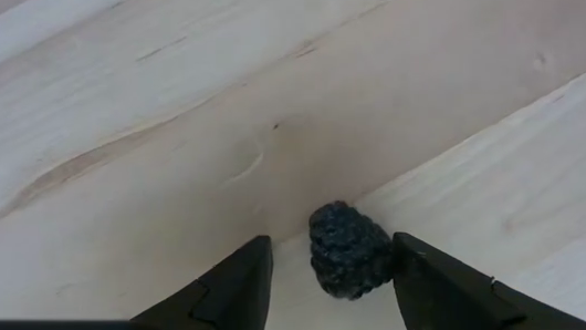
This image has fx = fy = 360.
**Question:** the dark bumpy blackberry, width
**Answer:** Close to 0.022 meters.

